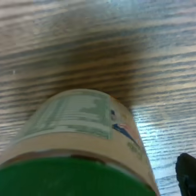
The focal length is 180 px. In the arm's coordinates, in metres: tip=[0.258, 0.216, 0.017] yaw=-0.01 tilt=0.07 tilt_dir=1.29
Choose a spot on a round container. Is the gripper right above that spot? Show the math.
Round container: at (75, 136)
Where the gripper would land: (100, 137)
Offset right in the picture ~ -0.008 m
Offset up in the picture ~ 0.033 m
Picture right, in the arm's axes = (cos(yaw), sin(yaw)) = (cos(-0.01), sin(-0.01)) = (1.000, -0.010)
Picture up, in the arm's axes = (-sin(yaw), cos(yaw)) = (0.010, 1.000)
Move = offset right * picture right + offset up * picture up = -0.008 * (1.000, -0.010) + 0.033 * (0.010, 1.000) = (-0.008, 0.033) m
Target = tip + move = (0.258, 0.216) + (-0.008, 0.033) = (0.250, 0.249) m
Distance to move = sqrt((-0.008)**2 + 0.033**2) = 0.034 m
Lined up (within 0.02 m)? 0.034 >= 0.02, so no
